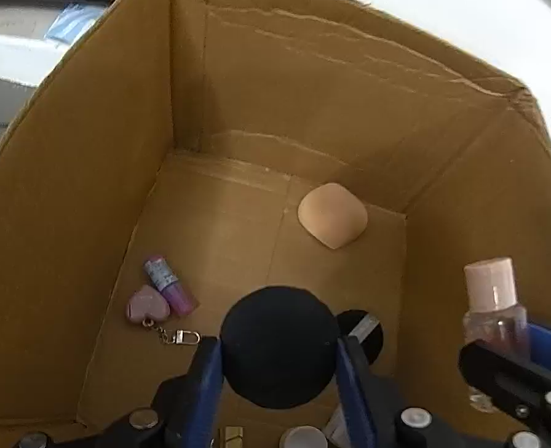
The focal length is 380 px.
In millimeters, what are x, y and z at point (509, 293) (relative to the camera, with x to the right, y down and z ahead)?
(89, 25, 121)

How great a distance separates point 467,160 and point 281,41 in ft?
0.58

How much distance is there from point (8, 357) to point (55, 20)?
388mm

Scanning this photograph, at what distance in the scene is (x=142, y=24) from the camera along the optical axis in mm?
207

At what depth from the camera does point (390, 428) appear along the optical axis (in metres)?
0.08

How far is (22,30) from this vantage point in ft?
1.09

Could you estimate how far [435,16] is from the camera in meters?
0.21

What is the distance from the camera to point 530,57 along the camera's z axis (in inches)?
8.06

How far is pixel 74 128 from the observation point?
0.17m

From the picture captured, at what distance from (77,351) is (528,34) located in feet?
1.29

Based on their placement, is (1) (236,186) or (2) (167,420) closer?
(2) (167,420)

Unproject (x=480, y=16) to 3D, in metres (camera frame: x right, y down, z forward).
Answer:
(0.136, -0.141, 0.197)

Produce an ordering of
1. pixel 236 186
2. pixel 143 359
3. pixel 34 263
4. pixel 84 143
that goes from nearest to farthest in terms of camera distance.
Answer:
pixel 34 263 < pixel 84 143 < pixel 143 359 < pixel 236 186

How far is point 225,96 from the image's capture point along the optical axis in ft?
1.03

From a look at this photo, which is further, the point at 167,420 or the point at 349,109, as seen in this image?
the point at 349,109

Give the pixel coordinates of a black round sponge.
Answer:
(280, 346)

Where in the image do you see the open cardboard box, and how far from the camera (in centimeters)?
(37, 223), 16.0 centimeters

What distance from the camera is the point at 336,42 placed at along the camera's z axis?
0.793 ft

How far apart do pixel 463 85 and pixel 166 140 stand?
0.861 feet
